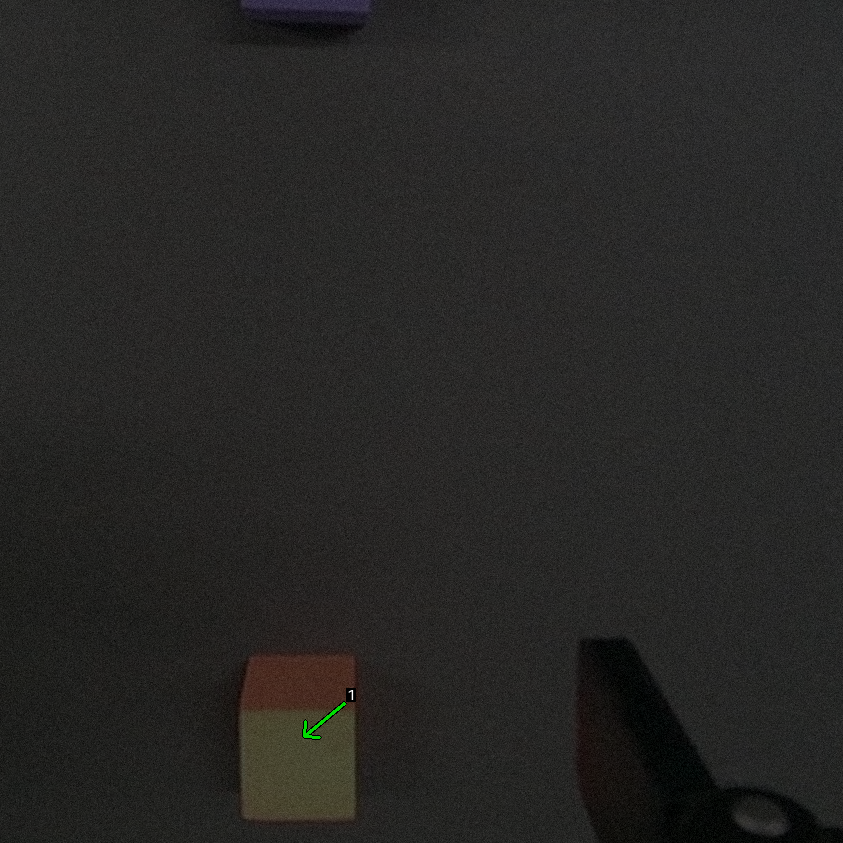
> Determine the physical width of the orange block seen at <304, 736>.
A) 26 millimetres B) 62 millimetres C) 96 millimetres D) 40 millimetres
B)
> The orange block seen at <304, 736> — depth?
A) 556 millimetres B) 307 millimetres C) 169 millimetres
A)
